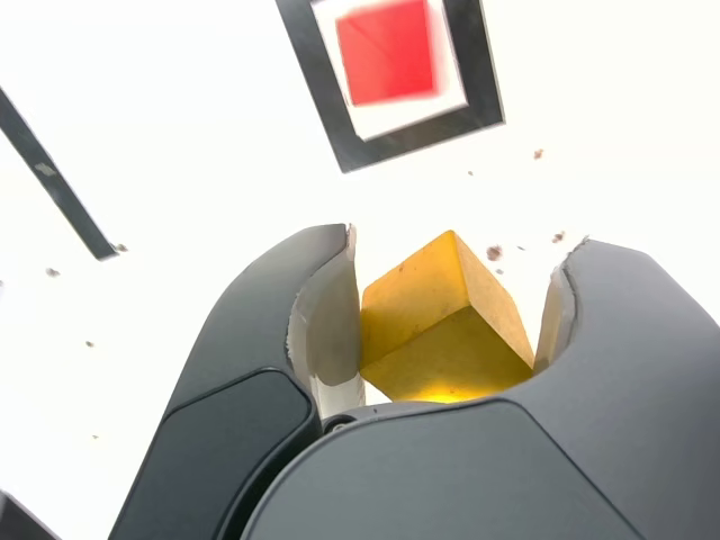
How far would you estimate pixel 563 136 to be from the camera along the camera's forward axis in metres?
0.24

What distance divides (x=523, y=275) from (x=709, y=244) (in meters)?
0.11

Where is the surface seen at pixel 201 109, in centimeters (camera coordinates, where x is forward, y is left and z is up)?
(25.3, 9.0, 9.3)

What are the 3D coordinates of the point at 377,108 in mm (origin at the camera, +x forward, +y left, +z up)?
(243, -12, 90)

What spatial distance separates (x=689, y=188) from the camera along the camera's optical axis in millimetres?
249

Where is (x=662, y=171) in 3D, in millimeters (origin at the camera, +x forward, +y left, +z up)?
(246, -173, 56)

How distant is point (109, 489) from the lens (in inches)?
17.92

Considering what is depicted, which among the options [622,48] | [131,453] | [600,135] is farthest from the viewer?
[131,453]

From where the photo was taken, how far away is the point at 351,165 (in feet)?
0.86

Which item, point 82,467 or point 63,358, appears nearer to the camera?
point 63,358

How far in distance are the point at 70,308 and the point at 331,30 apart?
0.28 meters

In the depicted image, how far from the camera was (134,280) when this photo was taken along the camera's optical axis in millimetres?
317

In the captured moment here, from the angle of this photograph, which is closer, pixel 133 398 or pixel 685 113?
pixel 685 113

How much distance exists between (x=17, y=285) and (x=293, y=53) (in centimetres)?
27.5

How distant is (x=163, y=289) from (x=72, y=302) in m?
0.08

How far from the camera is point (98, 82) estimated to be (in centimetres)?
25.0

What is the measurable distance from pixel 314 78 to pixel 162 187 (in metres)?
0.12

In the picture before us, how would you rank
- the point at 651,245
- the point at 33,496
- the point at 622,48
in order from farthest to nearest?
the point at 33,496 → the point at 651,245 → the point at 622,48

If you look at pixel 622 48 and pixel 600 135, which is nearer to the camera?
pixel 622 48

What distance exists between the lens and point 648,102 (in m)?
0.23

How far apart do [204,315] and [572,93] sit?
10.94 inches

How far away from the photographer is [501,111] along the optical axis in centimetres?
23.8

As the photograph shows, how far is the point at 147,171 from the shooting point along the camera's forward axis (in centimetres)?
27.4
